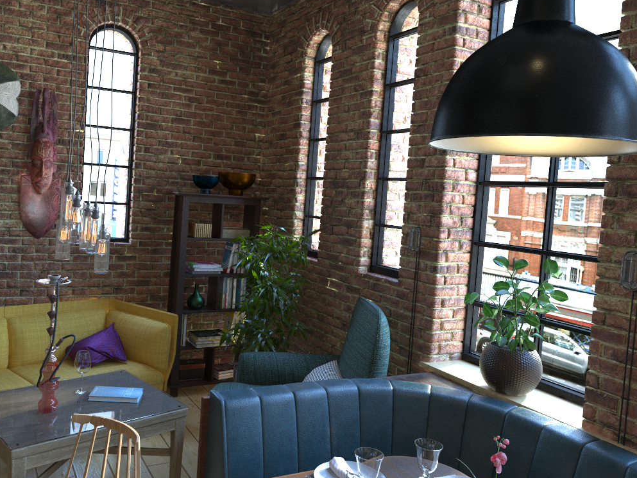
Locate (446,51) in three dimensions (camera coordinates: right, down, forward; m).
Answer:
(0.70, -1.03, 3.17)

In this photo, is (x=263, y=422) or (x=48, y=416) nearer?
(x=263, y=422)

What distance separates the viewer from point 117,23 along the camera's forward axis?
14.3 feet

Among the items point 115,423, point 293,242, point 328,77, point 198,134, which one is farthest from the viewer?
point 198,134

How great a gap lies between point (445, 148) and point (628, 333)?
3.94 feet

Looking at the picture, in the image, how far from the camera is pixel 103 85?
4.45 meters

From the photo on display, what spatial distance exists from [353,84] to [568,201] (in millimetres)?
1698

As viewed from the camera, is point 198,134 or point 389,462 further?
point 198,134

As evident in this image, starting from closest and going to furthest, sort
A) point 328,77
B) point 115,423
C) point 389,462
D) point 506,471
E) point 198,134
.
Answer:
point 115,423 → point 389,462 → point 506,471 → point 328,77 → point 198,134

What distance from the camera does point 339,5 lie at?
4075 mm

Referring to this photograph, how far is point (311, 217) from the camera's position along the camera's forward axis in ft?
15.1

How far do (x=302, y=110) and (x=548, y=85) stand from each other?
339 cm

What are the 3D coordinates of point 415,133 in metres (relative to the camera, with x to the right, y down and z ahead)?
(0.57, -0.62, 3.38)

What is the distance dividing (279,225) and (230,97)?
1224 mm

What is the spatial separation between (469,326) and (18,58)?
3.66 m

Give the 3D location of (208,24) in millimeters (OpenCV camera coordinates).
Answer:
(-948, -1844, 4734)

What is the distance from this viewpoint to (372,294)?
3.68 m

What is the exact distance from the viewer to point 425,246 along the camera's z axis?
3.28 metres

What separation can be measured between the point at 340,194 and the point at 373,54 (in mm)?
965

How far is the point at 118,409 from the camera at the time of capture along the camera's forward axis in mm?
2942

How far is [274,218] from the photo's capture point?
486 centimetres

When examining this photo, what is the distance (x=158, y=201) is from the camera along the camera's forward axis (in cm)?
466
